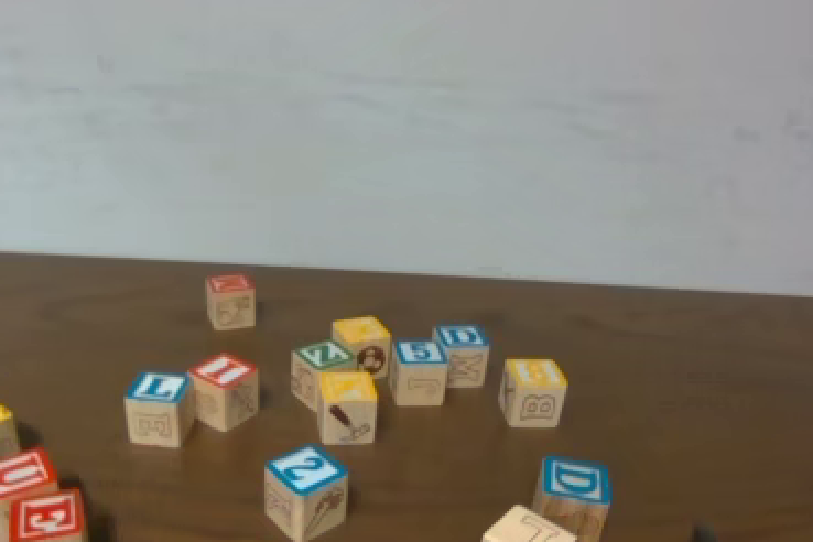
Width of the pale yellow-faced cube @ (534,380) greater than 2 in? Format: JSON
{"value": false}
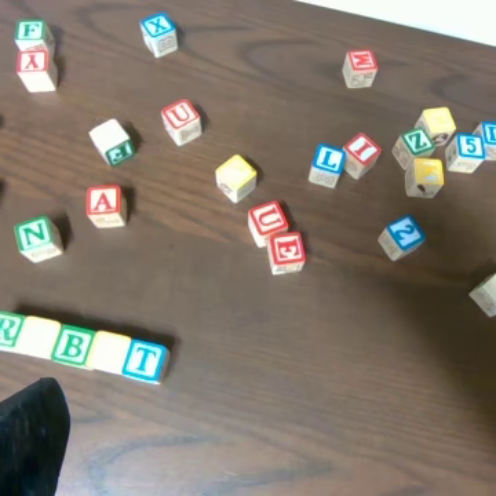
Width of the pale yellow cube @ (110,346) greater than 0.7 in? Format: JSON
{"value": true}
